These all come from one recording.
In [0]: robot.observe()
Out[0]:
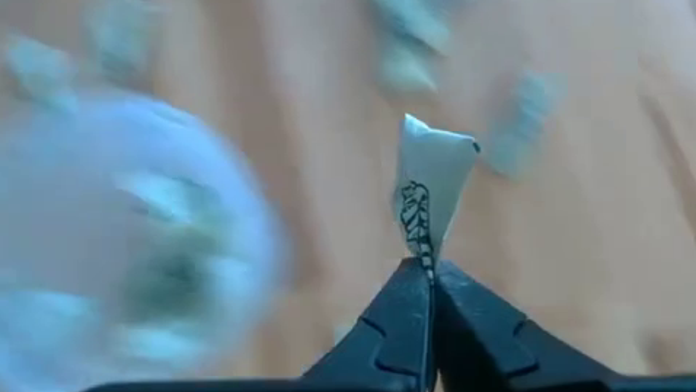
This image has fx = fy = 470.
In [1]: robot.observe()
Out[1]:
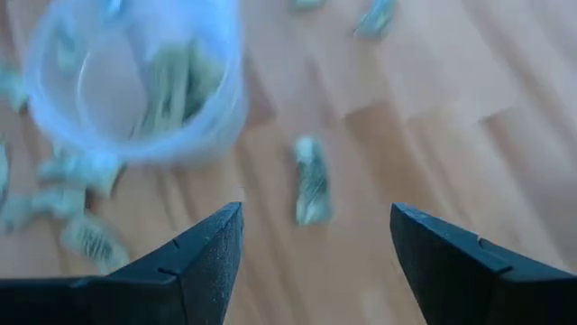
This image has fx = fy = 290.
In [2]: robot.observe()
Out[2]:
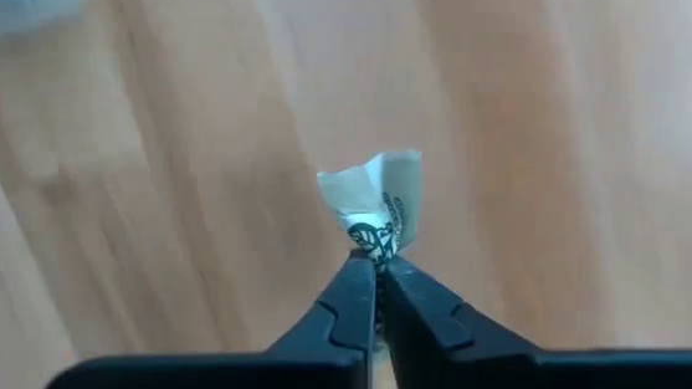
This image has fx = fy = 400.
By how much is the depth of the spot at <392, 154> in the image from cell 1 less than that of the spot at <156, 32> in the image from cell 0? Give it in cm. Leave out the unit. 6.8
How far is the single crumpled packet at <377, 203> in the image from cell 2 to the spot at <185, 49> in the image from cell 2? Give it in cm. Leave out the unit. 7.3
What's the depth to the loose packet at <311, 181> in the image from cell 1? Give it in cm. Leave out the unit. 20.8
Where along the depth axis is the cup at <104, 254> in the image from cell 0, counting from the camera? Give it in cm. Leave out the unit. 25.7
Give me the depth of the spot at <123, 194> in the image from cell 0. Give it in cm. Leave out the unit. 26.2
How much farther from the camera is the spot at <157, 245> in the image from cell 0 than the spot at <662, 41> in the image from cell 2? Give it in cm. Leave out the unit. 13.1
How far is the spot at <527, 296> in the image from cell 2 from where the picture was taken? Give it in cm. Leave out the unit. 13.0
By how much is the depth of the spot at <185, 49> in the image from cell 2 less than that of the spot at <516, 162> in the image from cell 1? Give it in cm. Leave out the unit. 8.8
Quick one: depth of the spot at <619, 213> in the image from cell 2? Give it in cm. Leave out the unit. 12.8
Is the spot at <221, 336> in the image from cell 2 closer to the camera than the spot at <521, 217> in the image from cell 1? Yes
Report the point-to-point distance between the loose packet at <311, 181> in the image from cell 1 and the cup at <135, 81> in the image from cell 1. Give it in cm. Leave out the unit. 16.2
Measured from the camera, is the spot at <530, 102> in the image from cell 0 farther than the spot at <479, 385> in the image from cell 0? Yes
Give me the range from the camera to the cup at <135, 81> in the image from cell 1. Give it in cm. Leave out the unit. 23.3
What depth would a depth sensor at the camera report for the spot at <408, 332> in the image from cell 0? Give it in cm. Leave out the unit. 7.0
